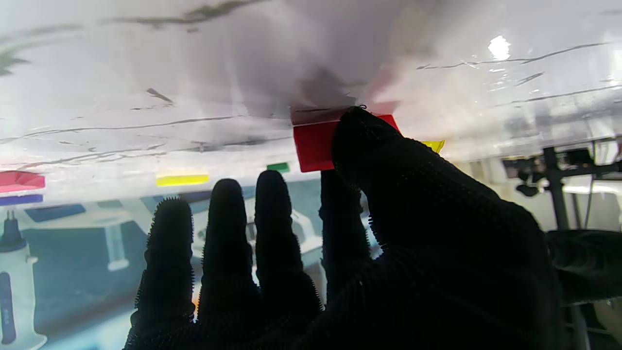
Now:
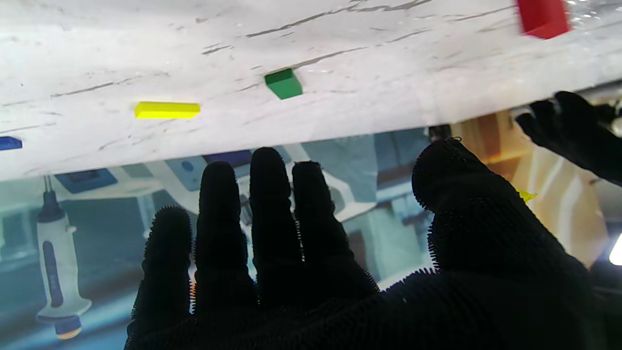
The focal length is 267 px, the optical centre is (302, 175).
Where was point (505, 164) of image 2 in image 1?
hidden
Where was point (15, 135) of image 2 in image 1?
[40, 192]
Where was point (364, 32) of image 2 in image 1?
hidden
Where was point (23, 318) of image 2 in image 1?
out of view
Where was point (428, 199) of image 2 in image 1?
on the gripper
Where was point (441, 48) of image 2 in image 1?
hidden
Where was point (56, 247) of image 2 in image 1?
[13, 278]
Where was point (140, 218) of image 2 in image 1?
[106, 250]
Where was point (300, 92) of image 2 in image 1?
[287, 170]
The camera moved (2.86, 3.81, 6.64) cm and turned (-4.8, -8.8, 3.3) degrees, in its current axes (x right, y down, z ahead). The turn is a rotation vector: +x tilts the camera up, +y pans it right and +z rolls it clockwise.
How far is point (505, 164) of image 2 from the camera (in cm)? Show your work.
Match in image 1: hidden, so can't triangulate
Estimated depth ≈ 130.1 cm
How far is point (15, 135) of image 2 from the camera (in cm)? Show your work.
Match in image 1: (40, 192)
Lens distortion: too large to triangulate
Estimated depth ≈ 20.4 cm
